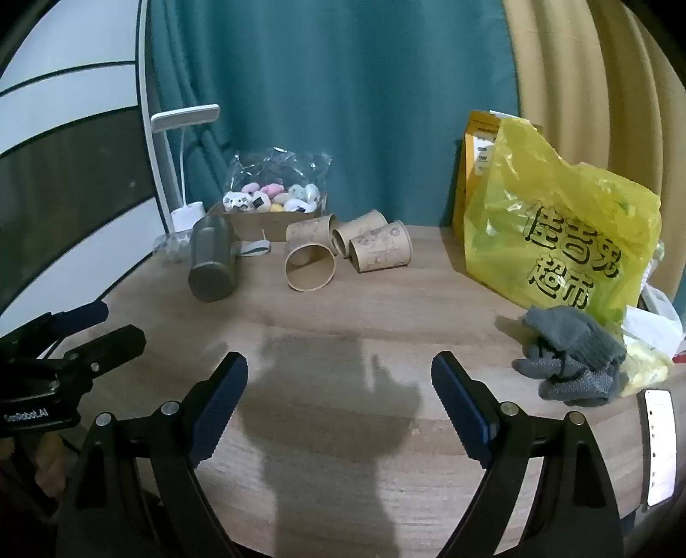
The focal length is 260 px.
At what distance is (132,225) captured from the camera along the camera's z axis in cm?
45.8

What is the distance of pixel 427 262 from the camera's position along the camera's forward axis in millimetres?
431

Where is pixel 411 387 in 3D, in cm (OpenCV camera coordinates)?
(7.1, 10.3, 23.7)

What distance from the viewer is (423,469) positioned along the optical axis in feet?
0.544

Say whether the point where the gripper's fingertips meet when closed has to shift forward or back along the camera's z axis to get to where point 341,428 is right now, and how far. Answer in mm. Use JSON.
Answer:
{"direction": "forward", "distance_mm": 78}

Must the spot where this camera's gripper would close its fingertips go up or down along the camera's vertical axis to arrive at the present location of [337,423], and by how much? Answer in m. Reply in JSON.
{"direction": "down", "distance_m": 0.089}

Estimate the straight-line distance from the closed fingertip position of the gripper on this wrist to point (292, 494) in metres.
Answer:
0.137

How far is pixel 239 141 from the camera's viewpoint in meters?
0.524

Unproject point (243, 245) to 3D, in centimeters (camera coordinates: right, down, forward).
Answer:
(-19.7, -7.6, 51.7)

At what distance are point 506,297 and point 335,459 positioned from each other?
31.4 cm

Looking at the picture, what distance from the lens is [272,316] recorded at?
0.338 metres

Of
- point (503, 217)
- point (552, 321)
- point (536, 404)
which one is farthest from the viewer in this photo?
point (503, 217)

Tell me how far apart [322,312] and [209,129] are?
0.497 metres

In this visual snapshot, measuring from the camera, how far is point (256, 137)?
19.95 inches

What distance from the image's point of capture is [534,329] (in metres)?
0.221

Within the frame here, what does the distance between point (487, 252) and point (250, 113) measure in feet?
1.790

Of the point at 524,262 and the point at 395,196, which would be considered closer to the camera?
the point at 524,262

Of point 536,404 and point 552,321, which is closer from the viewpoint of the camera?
point 536,404

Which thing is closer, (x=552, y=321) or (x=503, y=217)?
(x=552, y=321)

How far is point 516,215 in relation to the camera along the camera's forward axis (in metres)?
0.305

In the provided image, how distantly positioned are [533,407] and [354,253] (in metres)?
0.321

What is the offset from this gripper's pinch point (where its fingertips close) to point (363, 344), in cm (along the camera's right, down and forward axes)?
(2.7, 3.3, 16.1)

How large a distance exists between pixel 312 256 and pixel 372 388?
0.214m

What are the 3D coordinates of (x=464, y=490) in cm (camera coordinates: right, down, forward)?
(9.9, 16.4, 14.2)

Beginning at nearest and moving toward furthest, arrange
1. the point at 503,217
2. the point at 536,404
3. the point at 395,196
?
the point at 536,404 → the point at 503,217 → the point at 395,196

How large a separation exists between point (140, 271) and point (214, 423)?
1.879 ft

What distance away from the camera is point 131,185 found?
432mm
